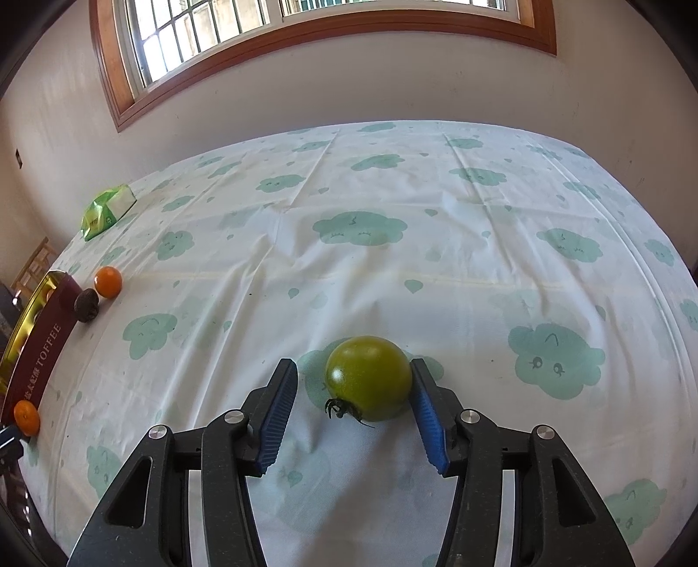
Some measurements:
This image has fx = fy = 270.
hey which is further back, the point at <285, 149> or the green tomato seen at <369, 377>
the point at <285, 149>
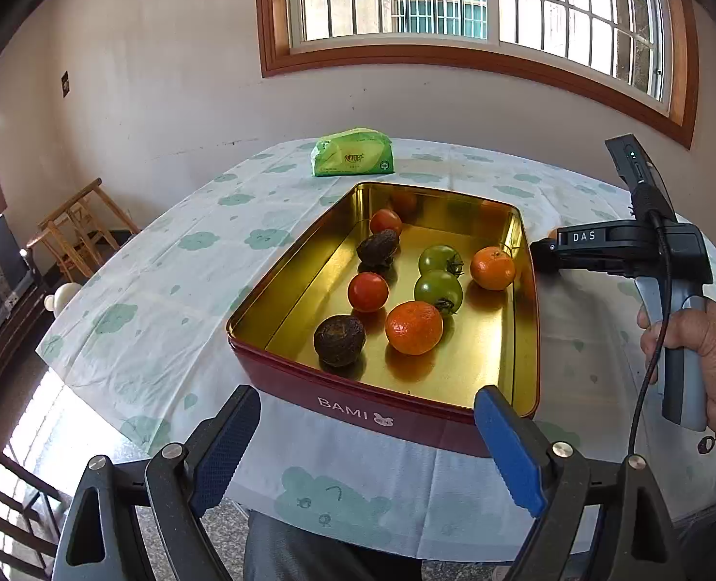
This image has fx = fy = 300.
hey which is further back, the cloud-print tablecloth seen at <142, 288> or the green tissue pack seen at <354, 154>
the green tissue pack
